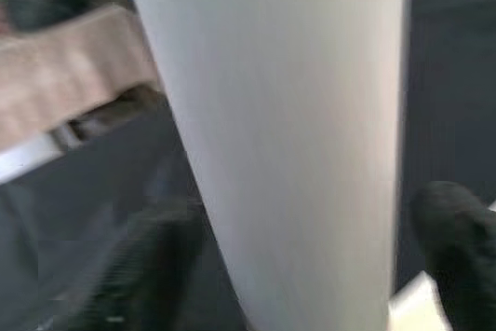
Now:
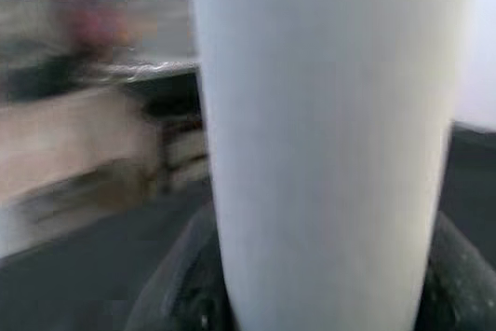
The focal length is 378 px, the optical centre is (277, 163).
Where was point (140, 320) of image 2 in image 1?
on the gripper
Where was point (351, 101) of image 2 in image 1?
out of view
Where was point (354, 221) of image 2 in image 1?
out of view
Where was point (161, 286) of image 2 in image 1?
on the gripper
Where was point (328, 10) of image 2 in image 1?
out of view
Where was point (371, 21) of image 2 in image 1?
out of view
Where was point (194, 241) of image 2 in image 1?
on the gripper
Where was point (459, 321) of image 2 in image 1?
on the gripper
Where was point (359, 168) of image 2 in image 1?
out of view
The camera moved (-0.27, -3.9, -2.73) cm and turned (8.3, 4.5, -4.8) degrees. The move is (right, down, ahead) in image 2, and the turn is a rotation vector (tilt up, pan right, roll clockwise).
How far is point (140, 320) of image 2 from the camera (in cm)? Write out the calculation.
In image 1: it moves with the camera, so can't triangulate
Depth by eye ≈ 5.7 cm
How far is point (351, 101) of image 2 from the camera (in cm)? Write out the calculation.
In image 1: out of view, so can't triangulate
Depth by eye ≈ 5.0 cm
